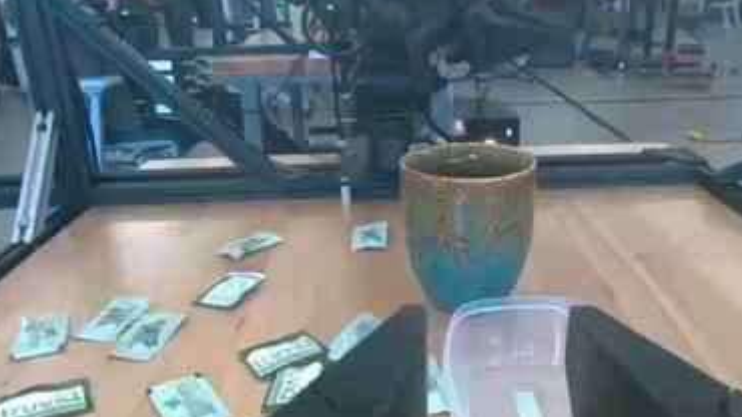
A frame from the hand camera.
<question>Measured only along the gripper's pointing direction, how far away from the fingertips is the mug at (458, 221)?</question>
<answer>About 321 millimetres along the axis.</answer>
